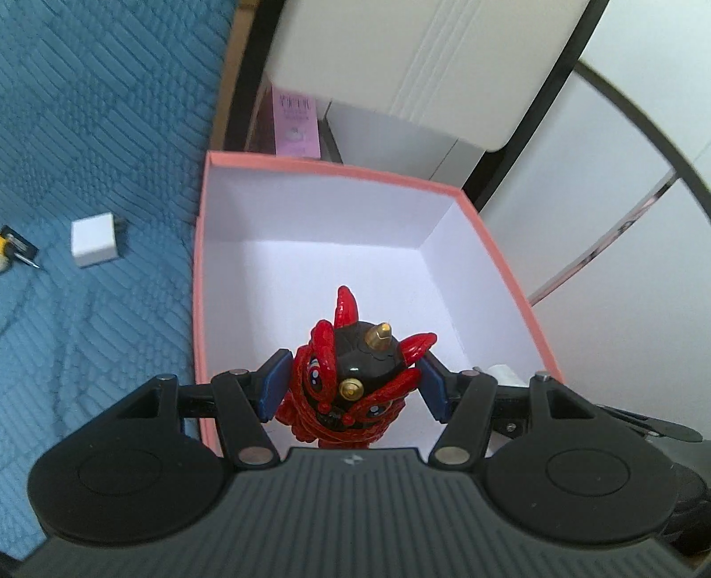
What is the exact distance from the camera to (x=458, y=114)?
29.6 centimetres

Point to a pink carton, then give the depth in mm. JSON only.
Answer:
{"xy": [296, 122], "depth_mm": 870}

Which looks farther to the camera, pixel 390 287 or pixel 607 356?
pixel 390 287

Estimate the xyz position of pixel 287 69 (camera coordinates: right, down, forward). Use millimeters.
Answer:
(-58, -180, 234)

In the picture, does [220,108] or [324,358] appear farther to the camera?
[220,108]

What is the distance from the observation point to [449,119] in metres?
0.300

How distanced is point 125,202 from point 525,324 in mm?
428

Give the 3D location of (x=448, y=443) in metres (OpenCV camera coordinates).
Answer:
(0.020, 0.035, 0.065)

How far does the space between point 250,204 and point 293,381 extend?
0.243 meters

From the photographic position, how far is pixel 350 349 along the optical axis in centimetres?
12.8

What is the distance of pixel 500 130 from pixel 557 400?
0.323 m

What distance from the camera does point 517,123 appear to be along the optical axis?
0.305 m

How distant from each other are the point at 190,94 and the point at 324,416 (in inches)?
10.76

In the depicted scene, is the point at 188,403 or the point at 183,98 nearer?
the point at 188,403

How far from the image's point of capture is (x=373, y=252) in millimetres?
412

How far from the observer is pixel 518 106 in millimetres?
288

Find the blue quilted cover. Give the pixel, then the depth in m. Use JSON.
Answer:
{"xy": [89, 134], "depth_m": 0.219}

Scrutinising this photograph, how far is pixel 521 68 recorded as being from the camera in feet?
0.819

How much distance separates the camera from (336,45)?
22.3 cm

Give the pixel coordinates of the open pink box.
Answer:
(198, 249)
